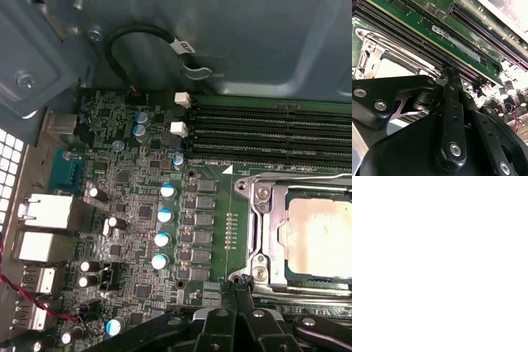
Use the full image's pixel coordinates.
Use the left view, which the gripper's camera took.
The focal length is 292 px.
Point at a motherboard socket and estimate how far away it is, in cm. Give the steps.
Position in the image: (317, 239)
Endpoints: (318, 302), (326, 176)
Size in pixels = sqrt((326 - 318)^2 + (302 - 176)^2) = 126 px
Real size ≈ 7.5 cm
Distance = focal length * real size / size in pixels = 292 * 7.5 / 126 = 17.4 cm
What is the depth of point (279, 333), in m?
0.090
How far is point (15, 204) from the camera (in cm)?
14.7
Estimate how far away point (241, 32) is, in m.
0.149
